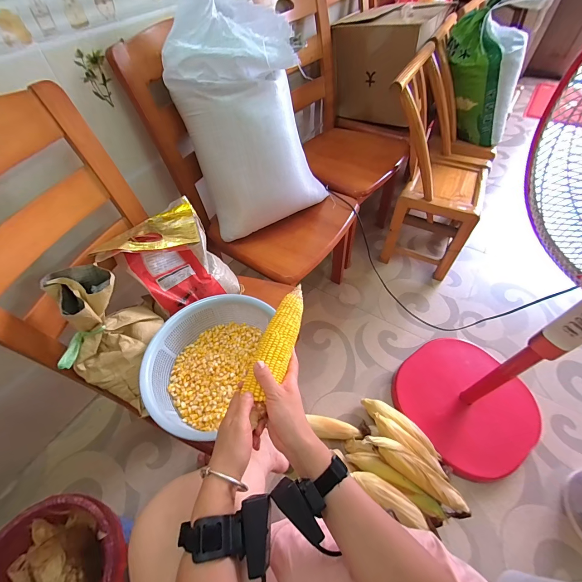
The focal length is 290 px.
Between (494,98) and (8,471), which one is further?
(494,98)

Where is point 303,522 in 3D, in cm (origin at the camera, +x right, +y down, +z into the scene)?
(1.4, 26.2, 33.3)

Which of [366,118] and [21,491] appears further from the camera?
[366,118]

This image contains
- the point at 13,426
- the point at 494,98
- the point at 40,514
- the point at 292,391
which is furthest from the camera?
the point at 494,98

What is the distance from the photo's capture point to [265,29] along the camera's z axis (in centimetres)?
71.2

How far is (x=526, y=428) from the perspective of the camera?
91.8 centimetres

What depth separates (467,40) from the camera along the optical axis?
1.029m

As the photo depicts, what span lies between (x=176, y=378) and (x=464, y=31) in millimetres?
1431

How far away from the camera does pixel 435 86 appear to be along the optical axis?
1063mm

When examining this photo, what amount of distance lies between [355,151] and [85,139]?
0.917m

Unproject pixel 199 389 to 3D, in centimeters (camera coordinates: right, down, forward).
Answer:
(-18.4, 19.8, 59.4)

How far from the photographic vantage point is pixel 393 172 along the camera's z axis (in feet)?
3.537

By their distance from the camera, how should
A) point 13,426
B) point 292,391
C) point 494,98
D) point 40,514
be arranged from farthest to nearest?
point 494,98, point 13,426, point 40,514, point 292,391

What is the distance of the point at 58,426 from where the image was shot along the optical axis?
967 mm

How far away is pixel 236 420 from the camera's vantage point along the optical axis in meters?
0.376

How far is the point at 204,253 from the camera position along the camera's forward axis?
0.699m

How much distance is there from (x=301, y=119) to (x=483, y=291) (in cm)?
178.1

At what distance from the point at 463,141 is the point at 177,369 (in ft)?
4.380

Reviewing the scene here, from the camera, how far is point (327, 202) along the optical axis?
976 millimetres

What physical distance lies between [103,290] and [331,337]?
0.811 metres

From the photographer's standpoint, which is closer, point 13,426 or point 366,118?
point 13,426

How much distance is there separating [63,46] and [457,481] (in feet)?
4.620

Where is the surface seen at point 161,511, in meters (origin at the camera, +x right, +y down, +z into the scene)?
(-0.158, 0.268, 0.358)
